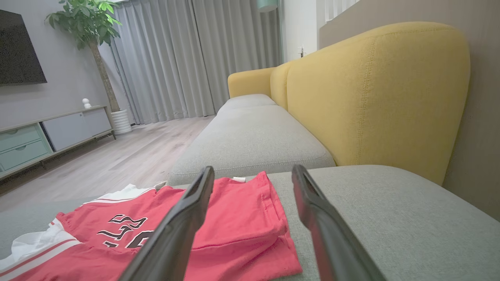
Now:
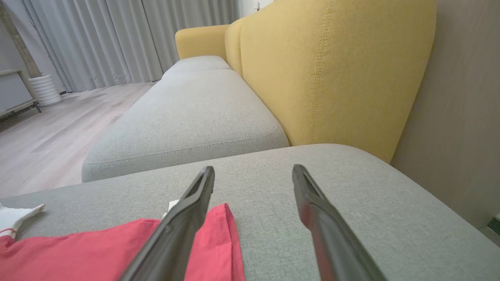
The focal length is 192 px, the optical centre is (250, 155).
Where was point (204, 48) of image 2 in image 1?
[252, 87]
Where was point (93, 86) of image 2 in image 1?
[157, 119]
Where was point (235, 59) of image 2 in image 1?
[281, 96]
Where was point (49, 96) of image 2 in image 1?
[123, 126]
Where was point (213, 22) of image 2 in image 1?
[259, 66]
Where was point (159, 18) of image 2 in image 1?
[215, 65]
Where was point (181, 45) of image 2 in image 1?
[233, 86]
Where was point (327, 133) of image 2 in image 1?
[373, 157]
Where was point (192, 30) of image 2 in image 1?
[242, 73]
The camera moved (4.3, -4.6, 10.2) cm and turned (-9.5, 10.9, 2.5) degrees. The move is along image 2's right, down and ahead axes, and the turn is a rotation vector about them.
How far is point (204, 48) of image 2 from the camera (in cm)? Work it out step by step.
Match in image 1: (252, 87)
Lens distortion: small
Without the rotation = (252, 87) rotated by (9.5, -10.9, -2.5) degrees = (210, 48)
Shift in x = 210 − 204 = 6 px, too small to triangulate
Depth by eye ≈ 233.0 cm
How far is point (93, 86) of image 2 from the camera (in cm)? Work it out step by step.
Match in image 1: (157, 119)
Lens distortion: small
Without the rotation = (157, 119) rotated by (9.5, -10.9, -2.5) degrees = (98, 83)
Shift in x = 98 − 93 = 5 px, too small to triangulate
Depth by eye ≈ 302.4 cm
